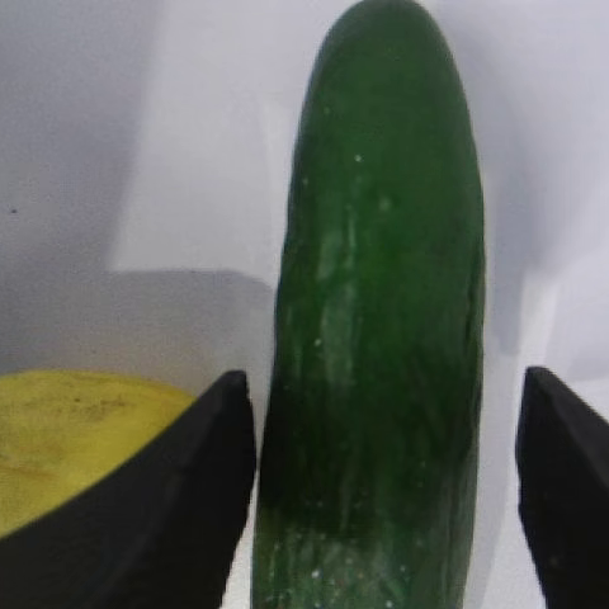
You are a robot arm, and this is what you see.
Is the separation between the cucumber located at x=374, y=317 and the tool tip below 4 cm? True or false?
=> True
